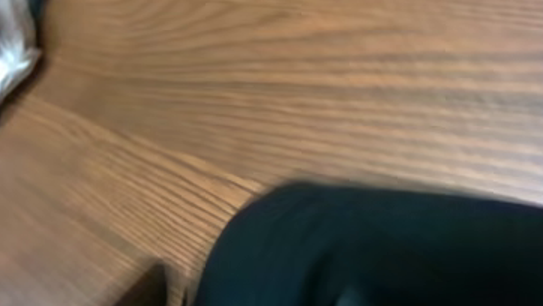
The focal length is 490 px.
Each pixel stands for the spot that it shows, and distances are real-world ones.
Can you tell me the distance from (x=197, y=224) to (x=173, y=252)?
0.086ft

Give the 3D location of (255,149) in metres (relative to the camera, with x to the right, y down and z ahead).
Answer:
(-0.011, -0.003, 0.322)

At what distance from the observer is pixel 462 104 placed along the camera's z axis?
0.265 m

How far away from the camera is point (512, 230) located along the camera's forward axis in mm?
233

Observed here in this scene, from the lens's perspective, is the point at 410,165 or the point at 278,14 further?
the point at 278,14

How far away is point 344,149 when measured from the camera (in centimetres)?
29.2

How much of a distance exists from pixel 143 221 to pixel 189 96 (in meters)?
0.097

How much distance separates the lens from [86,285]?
0.366 meters

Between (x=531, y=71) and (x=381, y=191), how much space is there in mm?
99

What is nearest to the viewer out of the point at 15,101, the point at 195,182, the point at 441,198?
the point at 441,198

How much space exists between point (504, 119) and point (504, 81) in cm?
2.0

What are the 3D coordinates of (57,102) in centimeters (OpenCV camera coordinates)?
(-19.9, -4.7, 44.1)

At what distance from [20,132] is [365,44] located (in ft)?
1.126

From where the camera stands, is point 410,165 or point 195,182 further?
point 195,182

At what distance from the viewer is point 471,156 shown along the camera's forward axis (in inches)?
10.10

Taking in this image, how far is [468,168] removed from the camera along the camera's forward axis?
0.840 feet

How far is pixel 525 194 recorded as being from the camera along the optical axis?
24.1 cm

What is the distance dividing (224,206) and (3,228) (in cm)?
23.8

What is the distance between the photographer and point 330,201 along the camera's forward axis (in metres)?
0.286

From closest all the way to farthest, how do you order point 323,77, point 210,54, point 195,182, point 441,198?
point 441,198
point 323,77
point 195,182
point 210,54

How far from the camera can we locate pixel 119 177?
0.376m

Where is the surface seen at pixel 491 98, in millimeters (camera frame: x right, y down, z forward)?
(115, -29, 259)
